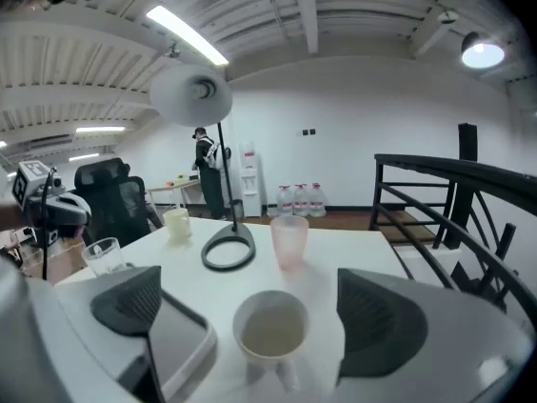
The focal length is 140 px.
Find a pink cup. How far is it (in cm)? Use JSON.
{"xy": [285, 231], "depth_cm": 26.2}
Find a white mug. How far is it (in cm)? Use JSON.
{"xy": [175, 218], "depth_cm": 44.3}
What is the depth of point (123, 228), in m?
0.700
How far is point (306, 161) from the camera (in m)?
2.209
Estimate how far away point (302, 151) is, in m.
2.191
